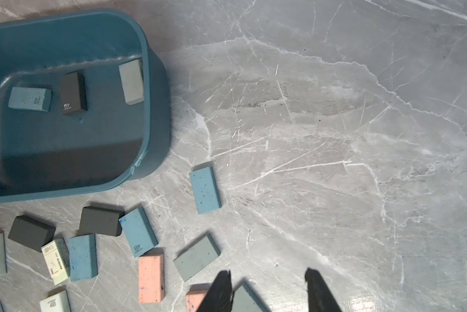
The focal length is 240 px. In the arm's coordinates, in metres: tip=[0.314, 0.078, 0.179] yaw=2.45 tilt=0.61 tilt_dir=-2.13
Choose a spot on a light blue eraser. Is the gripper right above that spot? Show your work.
Light blue eraser: at (26, 98)
Going straight down, the gripper lands at: (284, 220)
Offset right in the image: about -0.307 m
Offset up in the image: about 0.128 m
Image right, in the arm's axes = (cos(yaw), sin(yaw)) = (cos(2.45), sin(2.45)) = (-0.770, 0.638)
Image up, in the arm's axes = (-sin(yaw), cos(yaw)) = (-0.638, -0.770)
Move = offset right * image right + offset up * image up = -0.307 * (-0.770, 0.638) + 0.128 * (-0.638, -0.770) = (0.155, -0.294) m
New position = tip + move = (0.314, 0.078) + (0.155, -0.294) = (0.469, -0.216) m
Distance to move = sqrt(0.155^2 + (-0.294)^2) = 0.332 m
Lined up (within 0.02 m)? 0.332 >= 0.02, so no
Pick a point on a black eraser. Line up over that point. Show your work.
Black eraser: at (71, 83)
Going straight down, the gripper lands at: (284, 220)
Offset right in the image: about -0.251 m
Offset up in the image: about 0.144 m
Image right, in the arm's axes = (cos(yaw), sin(yaw)) = (cos(2.45), sin(2.45)) = (-0.770, 0.638)
Image up, in the arm's axes = (-sin(yaw), cos(yaw)) = (-0.638, -0.770)
Move = offset right * image right + offset up * image up = -0.251 * (-0.770, 0.638) + 0.144 * (-0.638, -0.770) = (0.101, -0.271) m
New position = tip + move = (0.314, 0.078) + (0.101, -0.271) = (0.415, -0.193) m
Distance to move = sqrt(0.101^2 + (-0.271)^2) = 0.289 m
Lined up before moving (within 0.02 m)? 0.289 >= 0.02, so no
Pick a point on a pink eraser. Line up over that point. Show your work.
Pink eraser: at (152, 292)
Going straight down, the gripper lands at: (284, 220)
Offset right in the image: about -0.140 m
Offset up in the image: about -0.071 m
Image right, in the arm's axes = (cos(yaw), sin(yaw)) = (cos(2.45), sin(2.45)) = (-0.770, 0.638)
Image up, in the arm's axes = (-sin(yaw), cos(yaw)) = (-0.638, -0.770)
Move = offset right * image right + offset up * image up = -0.140 * (-0.770, 0.638) + (-0.071) * (-0.638, -0.770) = (0.153, -0.035) m
New position = tip + move = (0.314, 0.078) + (0.153, -0.035) = (0.467, 0.043) m
Distance to move = sqrt(0.153^2 + (-0.035)^2) = 0.157 m
Lined up before moving (within 0.02 m)? 0.157 >= 0.02, so no
